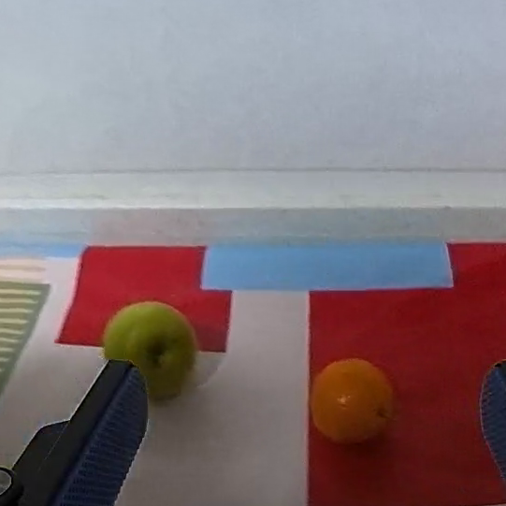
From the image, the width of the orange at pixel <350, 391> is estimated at 0.038m.
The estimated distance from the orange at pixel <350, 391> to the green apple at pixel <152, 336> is 0.099m.
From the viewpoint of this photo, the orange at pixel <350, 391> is 0.252m away.
